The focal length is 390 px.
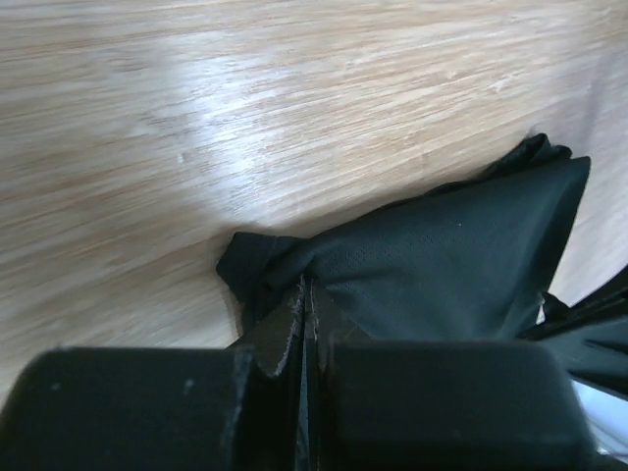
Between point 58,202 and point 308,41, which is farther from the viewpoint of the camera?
point 308,41

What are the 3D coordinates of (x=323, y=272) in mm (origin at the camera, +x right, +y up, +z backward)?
(3, -13, -149)

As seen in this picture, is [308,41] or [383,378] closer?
[383,378]

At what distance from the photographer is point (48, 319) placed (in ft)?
0.34

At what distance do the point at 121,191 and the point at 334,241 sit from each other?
7.6cm

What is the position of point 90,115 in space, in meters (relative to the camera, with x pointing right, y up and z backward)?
(-0.053, 0.029, -0.090)

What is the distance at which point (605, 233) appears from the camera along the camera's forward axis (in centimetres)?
39.5

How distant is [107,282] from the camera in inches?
4.26

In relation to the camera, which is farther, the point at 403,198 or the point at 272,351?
the point at 403,198

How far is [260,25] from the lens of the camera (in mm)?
104

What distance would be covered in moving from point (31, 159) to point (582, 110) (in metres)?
0.29

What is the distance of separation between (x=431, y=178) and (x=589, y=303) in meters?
0.14

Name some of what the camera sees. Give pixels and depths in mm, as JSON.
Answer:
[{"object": "black t-shirt", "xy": [451, 265], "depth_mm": 196}]

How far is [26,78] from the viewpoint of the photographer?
0.08 meters

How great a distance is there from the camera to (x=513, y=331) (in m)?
0.27

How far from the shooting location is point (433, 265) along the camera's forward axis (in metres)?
0.19

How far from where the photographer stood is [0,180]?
0.278ft

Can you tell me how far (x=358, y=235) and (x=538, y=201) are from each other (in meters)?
0.13
